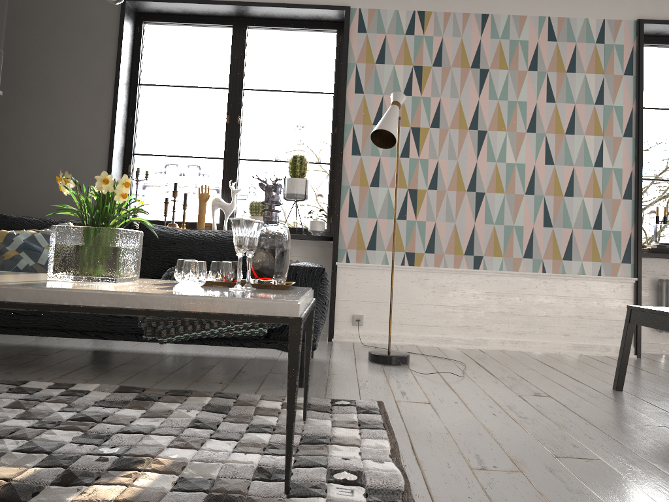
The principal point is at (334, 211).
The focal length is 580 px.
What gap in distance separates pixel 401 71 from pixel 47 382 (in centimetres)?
328

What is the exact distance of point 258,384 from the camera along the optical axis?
2.80 m

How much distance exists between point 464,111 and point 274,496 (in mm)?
3623

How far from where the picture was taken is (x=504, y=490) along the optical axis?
1.62 m

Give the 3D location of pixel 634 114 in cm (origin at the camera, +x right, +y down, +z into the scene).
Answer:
(235, -76, 452)

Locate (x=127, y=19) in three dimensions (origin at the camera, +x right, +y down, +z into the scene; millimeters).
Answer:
(-1669, -1550, 4665)

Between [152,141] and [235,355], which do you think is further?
[152,141]

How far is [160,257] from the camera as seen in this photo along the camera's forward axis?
10.9 feet

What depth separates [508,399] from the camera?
2742mm

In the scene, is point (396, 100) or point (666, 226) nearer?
point (396, 100)

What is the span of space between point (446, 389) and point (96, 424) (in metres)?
1.66

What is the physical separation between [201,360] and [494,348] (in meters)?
2.23

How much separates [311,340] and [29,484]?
3.33 feet

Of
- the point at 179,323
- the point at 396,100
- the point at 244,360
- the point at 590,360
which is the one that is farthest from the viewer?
the point at 590,360

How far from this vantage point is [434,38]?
459 cm

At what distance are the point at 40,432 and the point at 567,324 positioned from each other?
3.71 metres

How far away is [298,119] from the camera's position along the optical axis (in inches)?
1418

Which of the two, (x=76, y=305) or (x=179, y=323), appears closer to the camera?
(x=76, y=305)

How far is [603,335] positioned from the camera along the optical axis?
4.38m

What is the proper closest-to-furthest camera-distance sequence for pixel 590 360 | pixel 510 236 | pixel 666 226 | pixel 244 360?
pixel 244 360 → pixel 590 360 → pixel 510 236 → pixel 666 226

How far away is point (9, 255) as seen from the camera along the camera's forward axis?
302 cm

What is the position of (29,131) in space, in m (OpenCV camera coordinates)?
(-2.41, -0.63, 4.57)

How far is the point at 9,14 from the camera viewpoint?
4.65 meters
